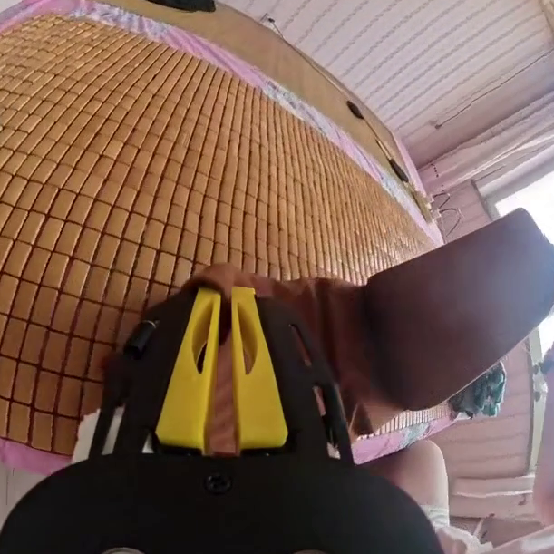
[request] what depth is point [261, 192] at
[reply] 42.2cm.
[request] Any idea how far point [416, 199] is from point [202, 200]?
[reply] 126.9cm.
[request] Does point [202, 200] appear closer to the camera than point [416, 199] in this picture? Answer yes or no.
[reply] Yes.
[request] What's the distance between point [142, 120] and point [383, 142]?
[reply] 130.9cm.
